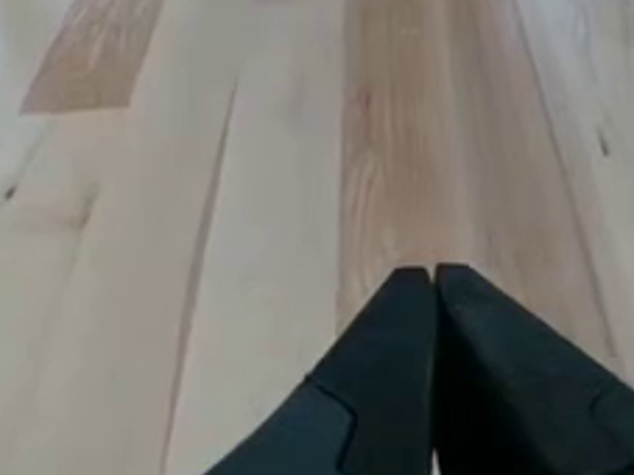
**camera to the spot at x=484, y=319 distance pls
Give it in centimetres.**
8.8

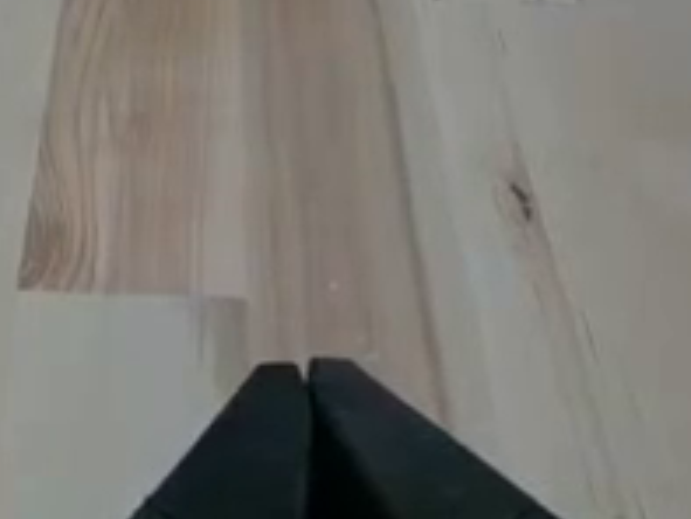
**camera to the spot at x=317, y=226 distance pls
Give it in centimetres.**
23.4

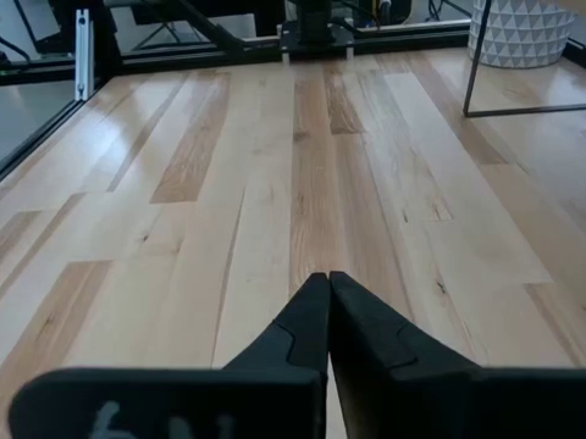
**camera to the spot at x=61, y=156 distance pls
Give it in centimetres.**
46.2

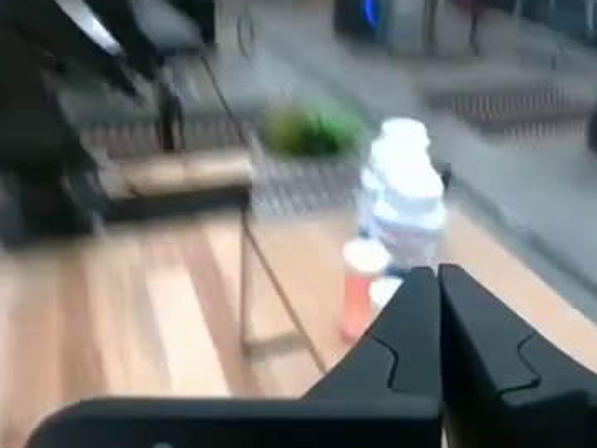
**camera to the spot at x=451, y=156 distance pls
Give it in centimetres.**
295.7

